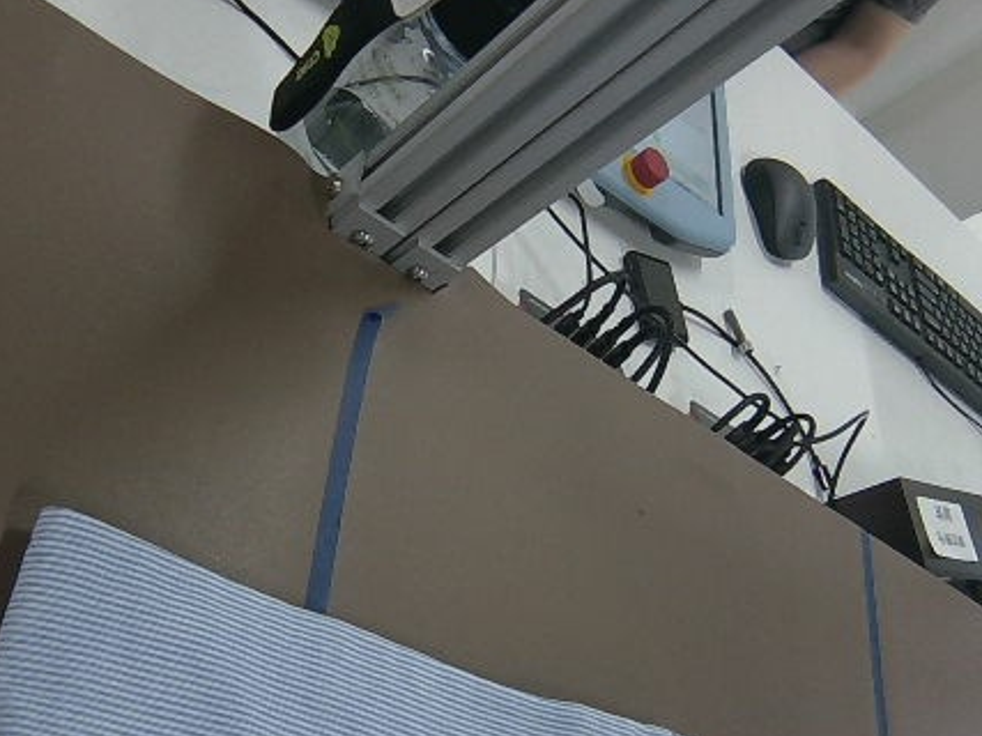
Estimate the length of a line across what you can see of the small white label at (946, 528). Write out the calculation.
Physical span ≈ 5.1 cm
Edges: (936, 499), (957, 560)
Span in the image = √((957 − 936)² + (560 − 499)²) = 65 px
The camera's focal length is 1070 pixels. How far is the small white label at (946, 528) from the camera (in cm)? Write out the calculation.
Depth = focal length × physical span / span in the image = 1070 × 5.1 / 65 = 84.0 cm
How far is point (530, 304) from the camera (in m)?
0.715
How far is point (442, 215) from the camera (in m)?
0.467
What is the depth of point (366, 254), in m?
0.491
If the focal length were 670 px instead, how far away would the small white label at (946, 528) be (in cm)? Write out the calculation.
Depth = focal length × physical span / span in the image = 670 × 5.1 / 65 = 52.6 cm
